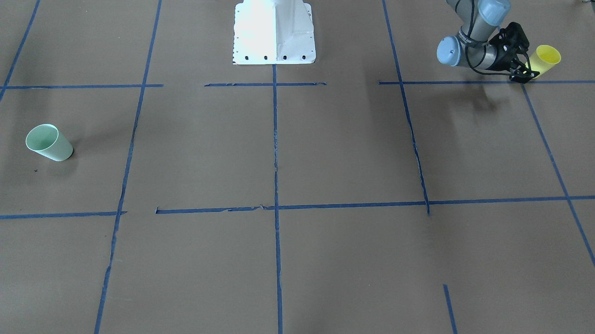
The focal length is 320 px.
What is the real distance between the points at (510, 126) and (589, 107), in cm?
29.1
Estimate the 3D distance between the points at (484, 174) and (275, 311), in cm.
67.6
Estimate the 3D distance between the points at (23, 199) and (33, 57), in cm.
48.2
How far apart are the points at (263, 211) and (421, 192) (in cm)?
43.1
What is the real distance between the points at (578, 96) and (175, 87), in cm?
127.4
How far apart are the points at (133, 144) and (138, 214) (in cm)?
20.3
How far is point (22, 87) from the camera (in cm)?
94.9
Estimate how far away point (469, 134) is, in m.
0.96
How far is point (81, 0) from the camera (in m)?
1.11
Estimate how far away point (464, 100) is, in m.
1.01
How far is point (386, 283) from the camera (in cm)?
77.2
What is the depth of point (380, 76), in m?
1.03
